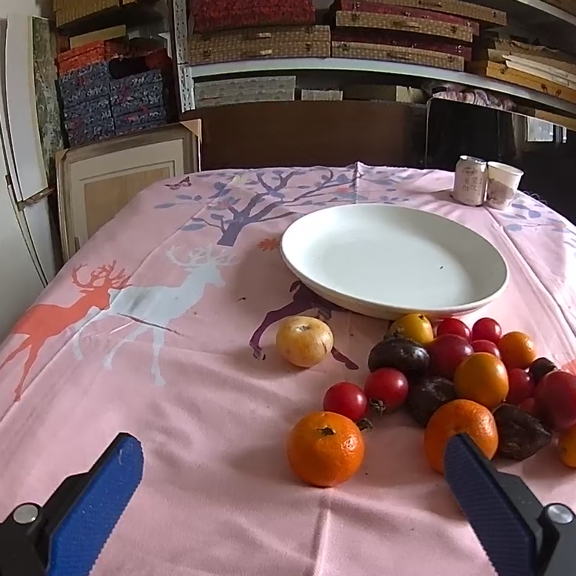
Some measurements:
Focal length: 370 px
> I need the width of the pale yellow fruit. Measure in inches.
1.8
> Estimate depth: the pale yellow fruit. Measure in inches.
10.9
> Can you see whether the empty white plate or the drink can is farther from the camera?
drink can
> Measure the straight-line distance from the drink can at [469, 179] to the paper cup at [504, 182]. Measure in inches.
2.8
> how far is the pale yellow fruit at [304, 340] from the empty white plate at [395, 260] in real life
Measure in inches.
8.0
